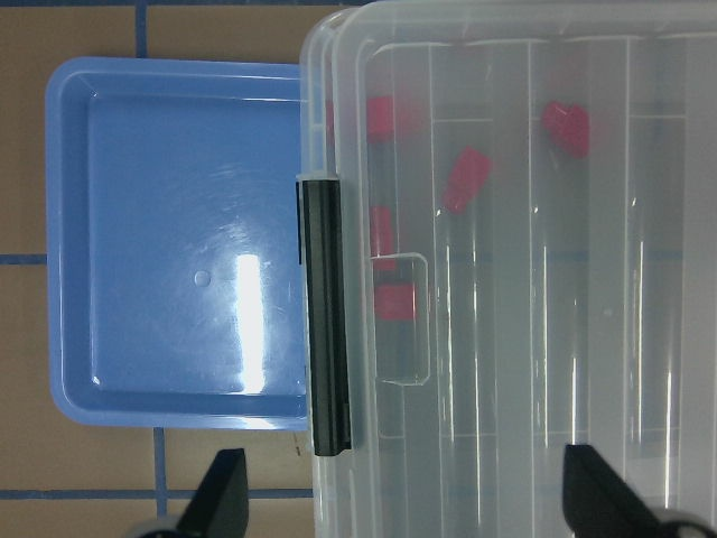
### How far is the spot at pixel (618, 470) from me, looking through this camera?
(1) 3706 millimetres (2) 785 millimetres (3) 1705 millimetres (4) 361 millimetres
4

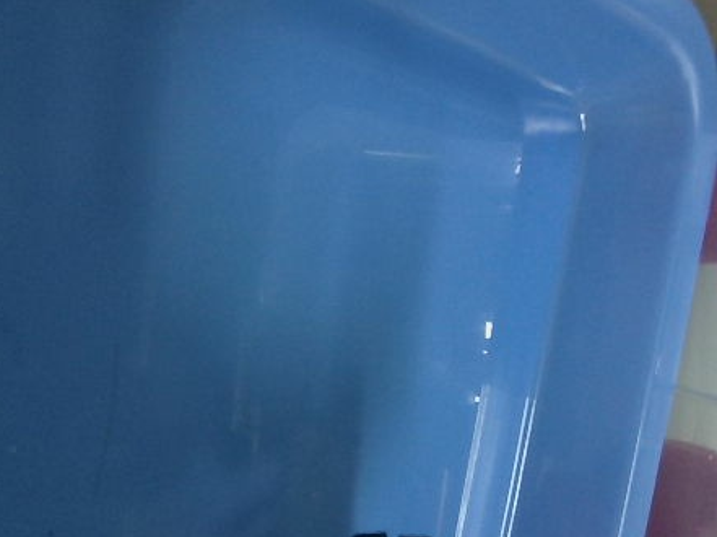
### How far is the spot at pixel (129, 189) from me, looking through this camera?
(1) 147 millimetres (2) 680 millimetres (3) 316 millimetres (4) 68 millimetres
1

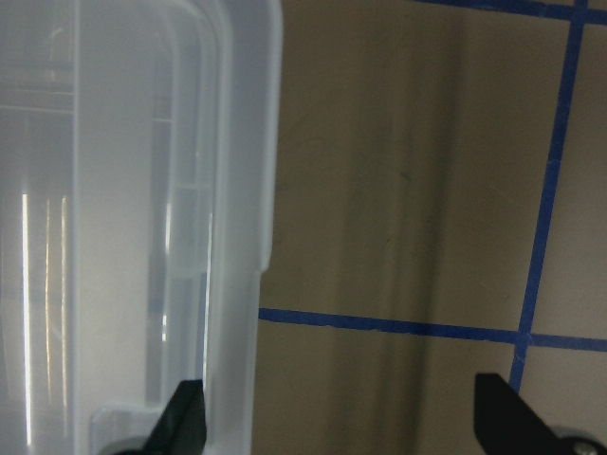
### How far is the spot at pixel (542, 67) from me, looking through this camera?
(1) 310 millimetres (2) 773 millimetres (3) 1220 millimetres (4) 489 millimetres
1

